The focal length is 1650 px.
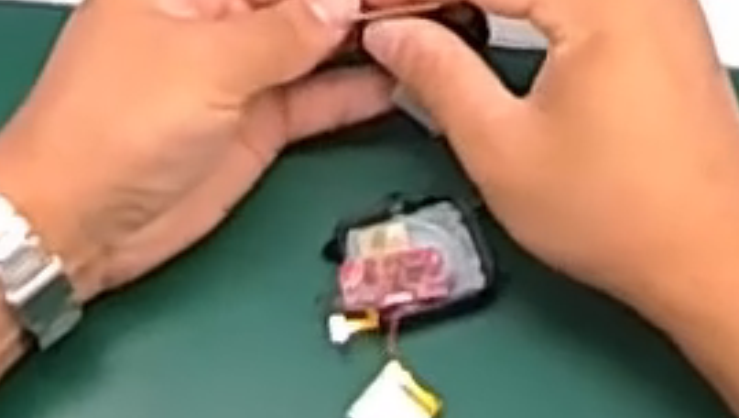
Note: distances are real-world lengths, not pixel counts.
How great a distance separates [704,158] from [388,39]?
0.309ft

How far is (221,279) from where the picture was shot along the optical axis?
1.593 ft

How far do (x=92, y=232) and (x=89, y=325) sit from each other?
0.043m

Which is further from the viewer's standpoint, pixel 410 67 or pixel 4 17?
pixel 4 17

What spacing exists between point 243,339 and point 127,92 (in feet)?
0.276

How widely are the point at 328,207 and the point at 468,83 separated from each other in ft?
0.235

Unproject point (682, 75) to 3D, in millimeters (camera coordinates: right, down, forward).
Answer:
(80, -34, 425)

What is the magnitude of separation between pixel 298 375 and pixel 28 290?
0.084m

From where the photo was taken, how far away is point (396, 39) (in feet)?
1.507

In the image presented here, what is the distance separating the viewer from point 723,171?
0.429 m

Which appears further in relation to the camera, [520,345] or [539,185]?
[520,345]

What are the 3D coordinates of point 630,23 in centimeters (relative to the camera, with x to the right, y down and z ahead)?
(6.7, -4.7, 42.2)

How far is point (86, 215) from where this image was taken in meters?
0.442

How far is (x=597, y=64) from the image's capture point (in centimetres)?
42.5

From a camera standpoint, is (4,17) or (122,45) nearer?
(122,45)

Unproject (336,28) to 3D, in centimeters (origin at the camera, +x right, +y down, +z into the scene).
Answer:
(-0.9, -5.1, 46.4)

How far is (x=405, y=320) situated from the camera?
0.480m

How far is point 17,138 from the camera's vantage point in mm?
444

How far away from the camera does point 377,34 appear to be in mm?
463

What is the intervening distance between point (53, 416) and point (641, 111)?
18.6 centimetres

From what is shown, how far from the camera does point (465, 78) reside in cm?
44.4
